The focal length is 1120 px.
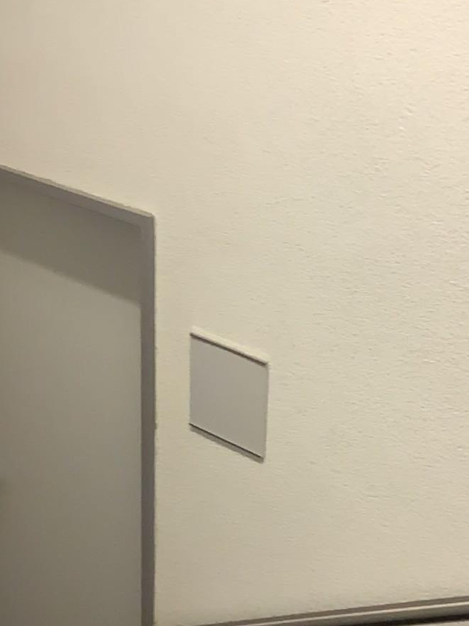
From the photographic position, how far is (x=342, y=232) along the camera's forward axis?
1983mm

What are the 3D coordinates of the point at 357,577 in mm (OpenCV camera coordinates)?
(240, 514, 2171)

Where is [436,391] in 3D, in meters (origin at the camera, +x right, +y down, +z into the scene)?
(0.35, 0.14, 1.93)

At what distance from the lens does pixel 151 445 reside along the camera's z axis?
2.71 m

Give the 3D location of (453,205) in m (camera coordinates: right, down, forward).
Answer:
(0.35, -0.17, 1.81)

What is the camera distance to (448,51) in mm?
1747

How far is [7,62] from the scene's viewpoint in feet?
8.27

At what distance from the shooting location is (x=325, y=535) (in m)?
2.20

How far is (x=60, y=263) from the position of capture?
9.24 feet

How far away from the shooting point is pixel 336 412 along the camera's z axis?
6.90 ft

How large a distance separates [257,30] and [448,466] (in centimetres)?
84

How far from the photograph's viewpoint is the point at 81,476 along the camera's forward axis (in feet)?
9.78

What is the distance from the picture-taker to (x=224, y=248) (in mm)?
2194
